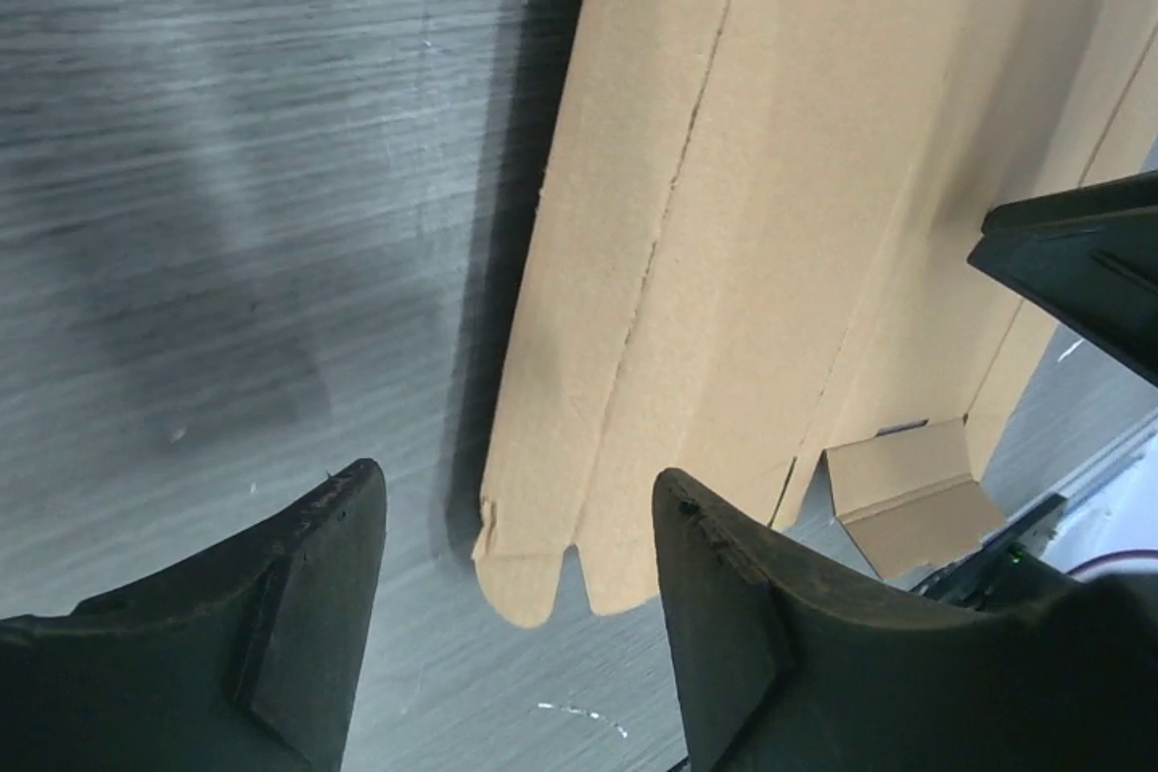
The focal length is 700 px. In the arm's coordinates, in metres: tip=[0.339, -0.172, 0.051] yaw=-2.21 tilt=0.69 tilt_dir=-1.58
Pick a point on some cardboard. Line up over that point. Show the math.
Cardboard: pixel (761, 317)
Where the gripper would land: (436, 404)
Offset right in the picture ≈ 0.120 m
Offset up in the picture ≈ -0.002 m
Picture right, in the arm's axes = (cos(yaw), sin(yaw)) = (cos(-2.21), sin(-2.21)) = (-0.597, -0.803)
Picture up, in the arm's axes = (-sin(yaw), cos(yaw)) = (0.803, -0.597)
Move = offset right × picture right + offset up × picture up = 0.120 × (-0.597, -0.803) + (-0.002) × (0.803, -0.597) = (-0.073, -0.095) m
New position = tip + move = (0.339, -0.172) + (-0.073, -0.095) = (0.266, -0.267) m
Length of the move = √((-0.073)² + (-0.095)²) = 0.120 m
Lined up before the move (within 0.02 m)? 0.120 ≥ 0.02, so no
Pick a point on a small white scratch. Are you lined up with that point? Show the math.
Small white scratch: pixel (549, 706)
Where the gripper would land: (436, 404)
Offset right in the picture ≈ 0.042 m
Offset up in the picture ≈ -0.154 m
Picture right, in the arm's axes = (cos(yaw), sin(yaw)) = (cos(-2.21), sin(-2.21)) = (-0.597, -0.803)
Picture up, in the arm's axes = (-sin(yaw), cos(yaw)) = (0.803, -0.597)
Move = offset right × picture right + offset up × picture up = 0.042 × (-0.597, -0.803) + (-0.154) × (0.803, -0.597) = (-0.149, 0.058) m
New position = tip + move = (0.339, -0.172) + (-0.149, 0.058) = (0.190, -0.114) m
Length of the move = √((-0.149)² + 0.058²) = 0.160 m
Lined up (within 0.02 m)? 0.160 ≥ 0.02, so no
